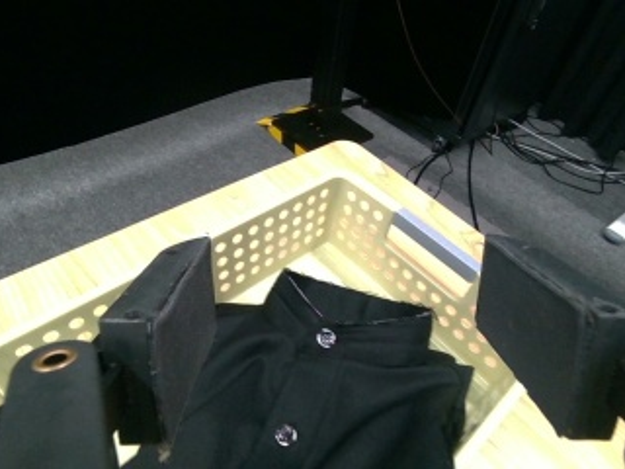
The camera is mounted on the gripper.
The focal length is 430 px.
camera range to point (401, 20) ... 1.44 m
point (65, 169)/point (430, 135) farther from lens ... Point (430, 135)
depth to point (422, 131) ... 1.72 m
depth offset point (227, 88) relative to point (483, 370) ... 1.23 m
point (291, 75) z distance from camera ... 1.69 m
